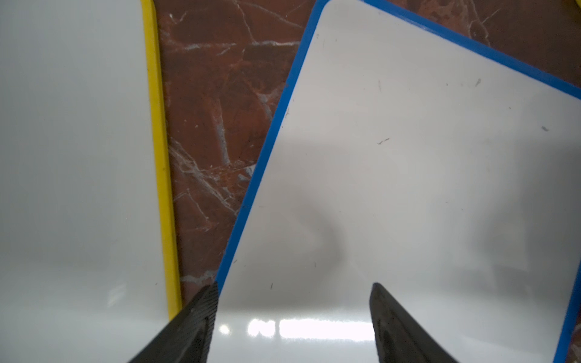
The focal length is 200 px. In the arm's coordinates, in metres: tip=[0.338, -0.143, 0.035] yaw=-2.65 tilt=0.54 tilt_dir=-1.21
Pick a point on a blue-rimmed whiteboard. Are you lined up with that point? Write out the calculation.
Blue-rimmed whiteboard: at (409, 188)
Going straight down, the gripper lands at: (286, 276)
Gap right in the image ≈ 0.076 m
Gap up in the image ≈ 0.048 m
Image right, in the arm's axes = (cos(yaw), sin(yaw)) = (cos(-2.65), sin(-2.65)) = (-0.882, -0.472)
Image up, in the arm's axes = (-sin(yaw), cos(yaw)) = (0.472, -0.882)
Move = gap right × image right + gap up × image up = 0.076 × (-0.882, -0.472) + 0.048 × (0.472, -0.882) = (-0.044, -0.078) m
Target = tip + move = (0.338, -0.143) + (-0.044, -0.078) = (0.294, -0.221) m
Length of the move = √((-0.044)² + (-0.078)²) = 0.090 m
Lined up (within 0.02 m)? 0.090 ≥ 0.02, so no
